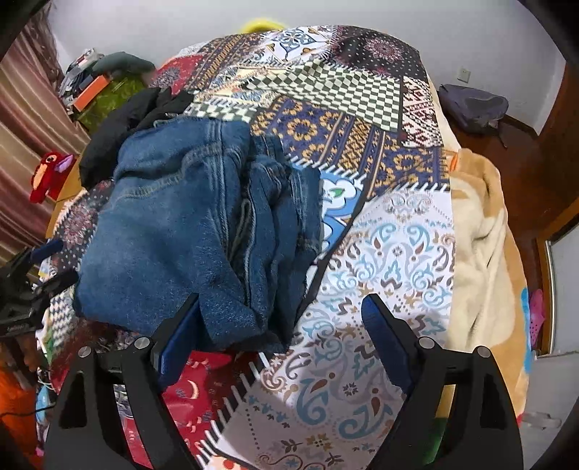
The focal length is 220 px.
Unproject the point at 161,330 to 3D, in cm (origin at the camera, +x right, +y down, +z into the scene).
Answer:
(-4.9, 3.7, 7.7)

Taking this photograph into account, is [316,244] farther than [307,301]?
Yes

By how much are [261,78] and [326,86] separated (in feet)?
0.382

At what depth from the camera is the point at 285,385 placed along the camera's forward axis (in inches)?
4.50

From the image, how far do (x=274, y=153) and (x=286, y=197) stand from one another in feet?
0.216

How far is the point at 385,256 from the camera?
0.165 metres

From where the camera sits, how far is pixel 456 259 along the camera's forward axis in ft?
0.464

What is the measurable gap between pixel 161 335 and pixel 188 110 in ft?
1.215

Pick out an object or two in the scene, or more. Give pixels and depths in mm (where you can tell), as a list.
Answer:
- cream blanket [481, 231]
- jeans [188, 224]
- dark backpack [472, 107]
- patchwork bedspread [384, 253]: 166 mm

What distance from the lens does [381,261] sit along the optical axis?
0.537 feet

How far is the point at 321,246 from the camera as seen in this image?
0.212 metres

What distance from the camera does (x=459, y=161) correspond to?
18.8 centimetres

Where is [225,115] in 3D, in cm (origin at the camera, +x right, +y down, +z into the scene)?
(-8.1, -18.1, 28.0)

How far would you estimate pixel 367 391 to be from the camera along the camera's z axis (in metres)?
0.098

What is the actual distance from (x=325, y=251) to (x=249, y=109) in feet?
0.746

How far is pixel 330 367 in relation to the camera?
11.7 cm

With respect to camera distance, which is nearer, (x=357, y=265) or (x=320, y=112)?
(x=357, y=265)

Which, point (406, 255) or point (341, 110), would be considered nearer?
point (406, 255)
